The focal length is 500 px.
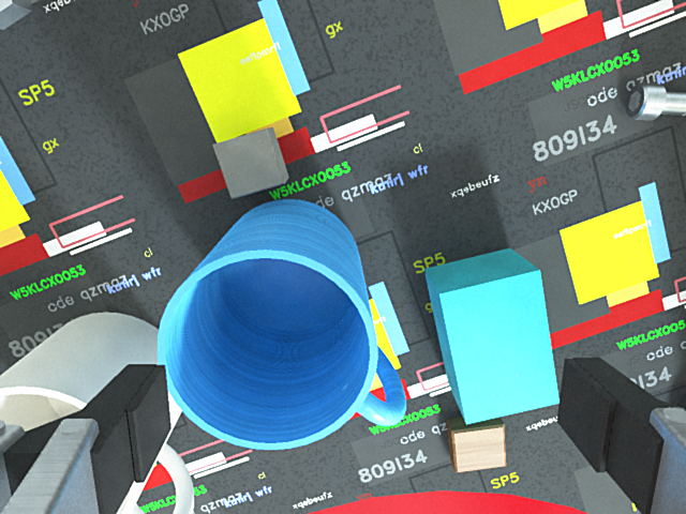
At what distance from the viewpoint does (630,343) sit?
31.3 centimetres

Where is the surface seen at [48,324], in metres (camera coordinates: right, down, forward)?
(-0.176, 0.041, 0.300)

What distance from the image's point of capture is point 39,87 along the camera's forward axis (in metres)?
0.263

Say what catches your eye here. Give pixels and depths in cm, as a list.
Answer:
- bolt [654, 102]: 25.5 cm
- mug [278, 333]: 29.5 cm
- block [493, 334]: 26.1 cm
- cube [251, 163]: 24.9 cm

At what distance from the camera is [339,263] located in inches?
7.62

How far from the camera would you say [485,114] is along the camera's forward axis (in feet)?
0.895

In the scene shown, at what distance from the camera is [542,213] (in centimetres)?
28.9

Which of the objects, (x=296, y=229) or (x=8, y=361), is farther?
(x=8, y=361)

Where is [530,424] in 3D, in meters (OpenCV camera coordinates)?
(0.122, 0.110, 0.327)

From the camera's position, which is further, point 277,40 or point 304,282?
point 304,282

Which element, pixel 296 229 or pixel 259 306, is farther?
pixel 259 306

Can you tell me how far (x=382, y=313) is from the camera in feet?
0.995

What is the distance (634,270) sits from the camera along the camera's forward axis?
0.983ft

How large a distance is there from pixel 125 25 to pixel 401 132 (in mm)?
153

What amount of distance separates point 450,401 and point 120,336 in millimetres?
203

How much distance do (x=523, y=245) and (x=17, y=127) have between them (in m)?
0.289

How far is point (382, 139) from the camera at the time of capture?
0.903 feet

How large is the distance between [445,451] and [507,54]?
246 mm
